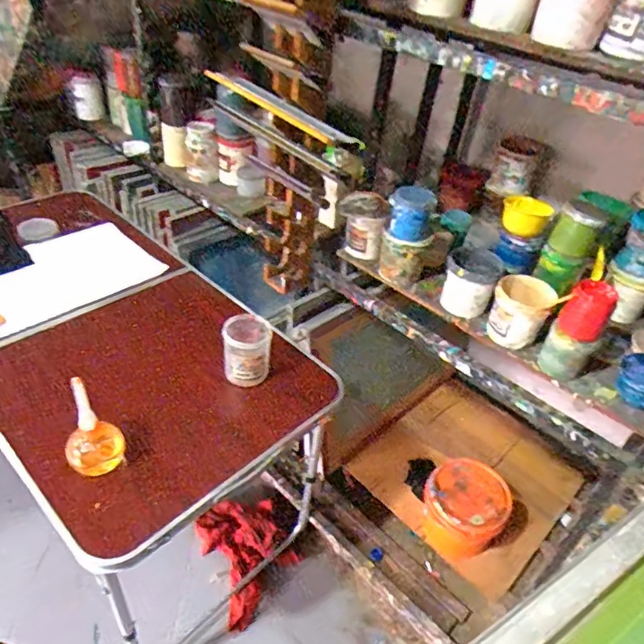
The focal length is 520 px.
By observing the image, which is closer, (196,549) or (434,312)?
(434,312)

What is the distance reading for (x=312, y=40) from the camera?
3.282 feet

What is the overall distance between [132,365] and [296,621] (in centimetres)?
80.0

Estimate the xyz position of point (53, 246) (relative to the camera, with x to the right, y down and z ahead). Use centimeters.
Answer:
(-70.6, -19.8, 135.8)

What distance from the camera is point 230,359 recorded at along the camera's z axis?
3.393 ft

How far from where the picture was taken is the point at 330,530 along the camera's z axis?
1478 millimetres

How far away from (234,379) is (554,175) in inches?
39.30

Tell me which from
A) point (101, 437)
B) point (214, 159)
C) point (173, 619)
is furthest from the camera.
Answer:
point (214, 159)

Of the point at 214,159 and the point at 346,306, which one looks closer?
the point at 346,306

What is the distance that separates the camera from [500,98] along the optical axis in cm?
137.7

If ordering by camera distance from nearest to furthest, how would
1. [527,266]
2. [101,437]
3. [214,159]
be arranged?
[101,437] < [527,266] < [214,159]

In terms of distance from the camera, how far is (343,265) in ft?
4.924

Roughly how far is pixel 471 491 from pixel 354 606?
17.31 inches

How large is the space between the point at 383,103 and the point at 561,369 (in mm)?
774

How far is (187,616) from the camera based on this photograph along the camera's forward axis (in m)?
1.337

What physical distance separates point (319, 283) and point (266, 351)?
13.74 inches

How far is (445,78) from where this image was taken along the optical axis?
4.447 ft

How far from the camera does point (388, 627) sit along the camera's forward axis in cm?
138.3

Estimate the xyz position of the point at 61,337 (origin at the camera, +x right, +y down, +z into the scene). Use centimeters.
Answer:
(-59.4, 3.6, 117.5)

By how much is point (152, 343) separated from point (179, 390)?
141 mm

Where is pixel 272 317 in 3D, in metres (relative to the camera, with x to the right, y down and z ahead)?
(-0.132, -0.013, 1.386)

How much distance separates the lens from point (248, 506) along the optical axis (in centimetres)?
149.6
